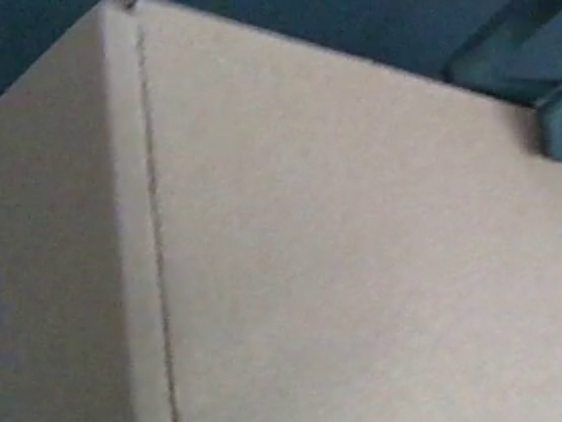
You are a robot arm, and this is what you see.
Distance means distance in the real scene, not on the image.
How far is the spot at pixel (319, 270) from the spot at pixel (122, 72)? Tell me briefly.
That's roughly 0.047 meters.

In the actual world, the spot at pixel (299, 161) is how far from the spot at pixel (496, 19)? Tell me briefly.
It comes to 0.119 meters.

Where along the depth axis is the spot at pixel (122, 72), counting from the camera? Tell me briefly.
Roughly 0.135 meters from the viewpoint.

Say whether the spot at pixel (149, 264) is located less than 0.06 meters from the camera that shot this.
no

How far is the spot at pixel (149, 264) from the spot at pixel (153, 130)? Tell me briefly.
Looks like 0.022 meters.

